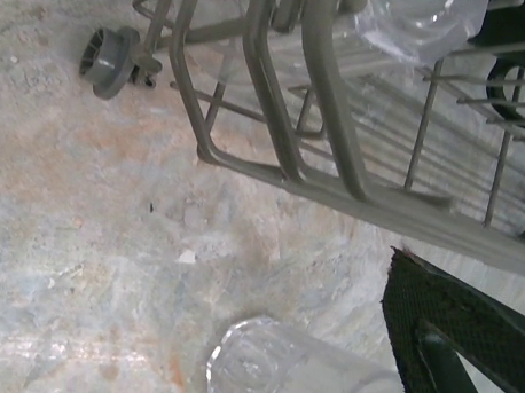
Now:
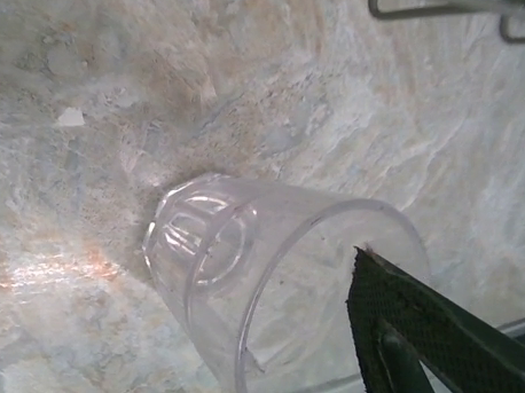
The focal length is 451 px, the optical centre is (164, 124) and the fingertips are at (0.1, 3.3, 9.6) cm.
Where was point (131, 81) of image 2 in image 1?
[230, 238]
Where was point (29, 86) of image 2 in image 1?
[168, 230]
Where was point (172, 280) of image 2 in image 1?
out of view
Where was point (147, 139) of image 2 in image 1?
[229, 282]
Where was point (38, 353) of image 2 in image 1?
out of view
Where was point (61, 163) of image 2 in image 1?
[173, 288]
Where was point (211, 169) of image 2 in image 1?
[265, 312]
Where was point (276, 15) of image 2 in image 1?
[329, 207]
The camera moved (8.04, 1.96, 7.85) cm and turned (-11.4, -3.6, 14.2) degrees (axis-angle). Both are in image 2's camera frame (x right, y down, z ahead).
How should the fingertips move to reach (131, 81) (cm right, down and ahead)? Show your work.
Same point in image 1: (230, 238)
Lens distortion: small
Corrected for the turn = (230, 238) rotated by (11.4, 3.6, -14.2) degrees = (272, 125)
Parallax in x = 272 - 131 = 141 px
Pixels from centre = 272 - 164 = 108 px
Depth = (focal length * move right - pixels from centre * move ahead) / parallax = (451 * 8.04 - 108 * 7.85) / 141 = (3626.04 - 847.8) / 141 = 2778.24 / 141 = 19.7 cm
Right of the camera = (x - centre x) * depth / focal length = (131 - 164) * 19.7 / 451 = -1.4 cm
Down from the camera = (y - centre y) * depth / focal length = (81 - 124) * 19.7 / 451 = -1.9 cm
Offset = (right, down, depth) - fingertips = (-1.4, -1.9, 19.7) - (0.1, 3.3, 9.6) = (-1.5, -5.2, 10.1) cm
Between the fingers? no
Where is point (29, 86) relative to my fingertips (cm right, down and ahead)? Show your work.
Same point in image 1: (168, 230)
Lens distortion: small
Corrected for the turn = (168, 230) rotated by (11.4, 3.6, -14.2) degrees = (210, 132)
Parallax in x = 210 - 29 = 181 px
Pixels from centre = 210 - 164 = 46 px
Depth = (focal length * move right - pixels from centre * move ahead) / parallax = (451 * 8.04 - 46 * 7.85) / 181 = (3626.04 - 361.1) / 181 = 3264.94 / 181 = 18.0 cm
Right of the camera = (x - centre x) * depth / focal length = (29 - 164) * 18.0 / 451 = -5.4 cm
Down from the camera = (y - centre y) * depth / focal length = (86 - 124) * 18.0 / 451 = -1.5 cm
Offset = (right, down, depth) - fingertips = (-5.4, -1.5, 18.0) - (0.1, 3.3, 9.6) = (-5.5, -4.8, 8.4) cm
Between the fingers? no
